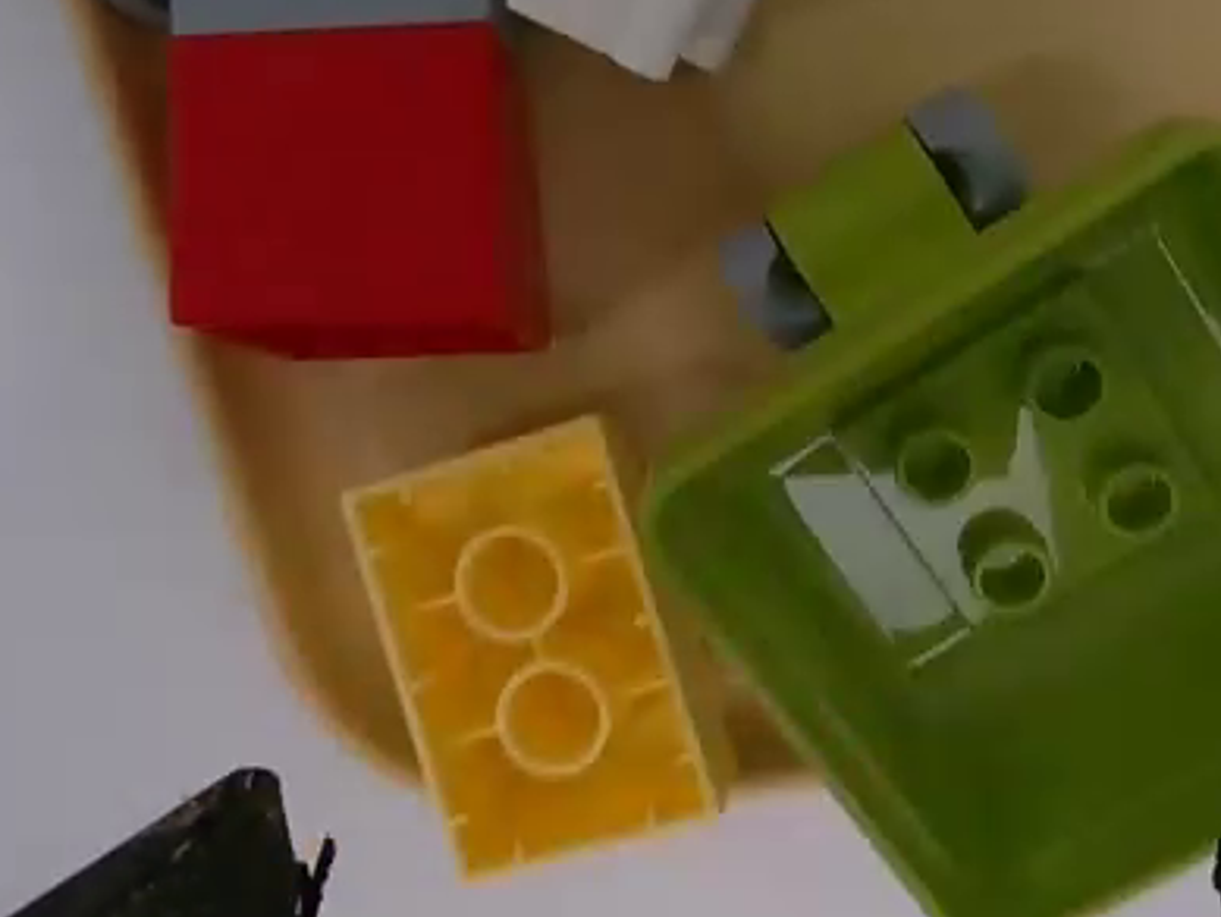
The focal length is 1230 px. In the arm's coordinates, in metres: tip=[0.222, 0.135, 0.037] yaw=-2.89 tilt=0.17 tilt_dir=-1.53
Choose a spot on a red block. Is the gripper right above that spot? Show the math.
Red block: at (353, 211)
Going straight down, the gripper lands at: (738, 612)
Gap right in the image ~ -0.037 m
Gap up in the image ~ 0.044 m
Image right, in the arm's axes = (cos(yaw), sin(yaw)) = (cos(-2.89), sin(-2.89)) = (-0.969, -0.249)
Image up, in the arm's axes = (-sin(yaw), cos(yaw)) = (0.249, -0.969)
Move = gap right * image right + gap up * image up = -0.037 * (-0.969, -0.249) + 0.044 * (0.249, -0.969) = (0.047, -0.033) m
New position = tip + move = (0.222, 0.135) + (0.047, -0.033) = (0.269, 0.102) m
Distance to move = sqrt(0.047**2 + (-0.033)**2) = 0.057 m
Lined up (within 0.02 m)? 0.057 >= 0.02, so no
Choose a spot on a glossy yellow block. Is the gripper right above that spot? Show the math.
Glossy yellow block: at (563, 739)
Going straight down, the gripper lands at: (738, 612)
Gap right in the image ~ -0.020 m
Gap up in the image ~ -0.017 m
Image right, in the arm's axes = (cos(yaw), sin(yaw)) = (cos(-2.89), sin(-2.89)) = (-0.969, -0.249)
Image up, in the arm's axes = (-sin(yaw), cos(yaw)) = (0.249, -0.969)
Move = gap right * image right + gap up * image up = -0.020 * (-0.969, -0.249) + (-0.017) * (0.249, -0.969) = (0.015, 0.021) m
New position = tip + move = (0.222, 0.135) + (0.015, 0.021) = (0.237, 0.156) m
Distance to move = sqrt(0.015**2 + 0.021**2) = 0.026 m
Lined up (within 0.02 m)? 0.026 >= 0.02, so no
